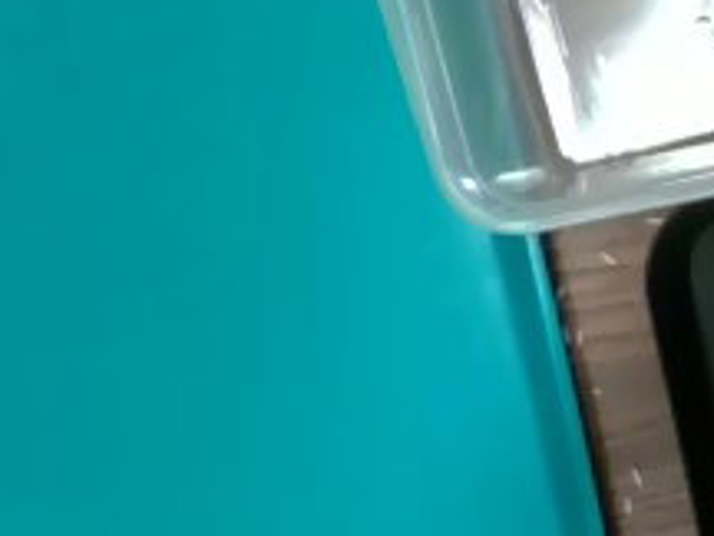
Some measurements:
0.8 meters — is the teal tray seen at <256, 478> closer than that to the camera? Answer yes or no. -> Yes
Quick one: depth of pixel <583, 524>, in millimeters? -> 336 millimeters
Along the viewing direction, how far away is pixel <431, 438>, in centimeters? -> 35.6 centimeters
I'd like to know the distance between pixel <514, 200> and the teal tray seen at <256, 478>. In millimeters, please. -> 144 millimeters
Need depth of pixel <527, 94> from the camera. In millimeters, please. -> 326 millimeters
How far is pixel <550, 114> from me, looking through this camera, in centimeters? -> 32.7 centimeters
